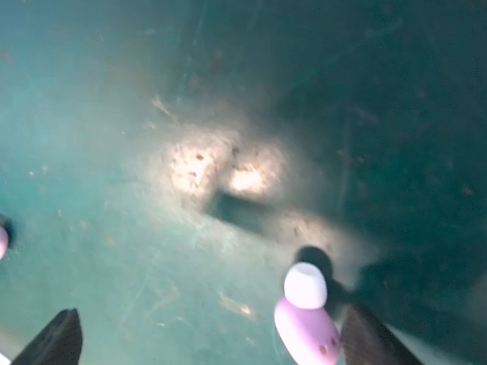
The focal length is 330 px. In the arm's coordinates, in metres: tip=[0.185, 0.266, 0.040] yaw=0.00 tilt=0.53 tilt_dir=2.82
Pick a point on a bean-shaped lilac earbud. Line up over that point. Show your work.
Bean-shaped lilac earbud: at (306, 340)
Going straight down, the gripper lands at: (238, 260)
Offset right in the picture ≈ 0.028 m
Offset up in the picture ≈ -0.008 m
Picture right, in the arm's axes = (cos(yaw), sin(yaw)) = (cos(0.00), sin(0.00)) = (1.000, 0.000)
Picture up, in the arm's axes = (-sin(yaw), cos(yaw)) = (0.000, 1.000)
Move = offset right · picture right + offset up · picture up = 0.028 · (1.000, 0.000) + (-0.008) · (0.000, 1.000) = (0.028, -0.008) m
New position = tip + move = (0.185, 0.266) + (0.028, -0.008) = (0.213, 0.258) m
Length of the move = √(0.028² + (-0.008)²) = 0.029 m
Lined up already (within 0.02 m)? 0.029 ≥ 0.02, so no
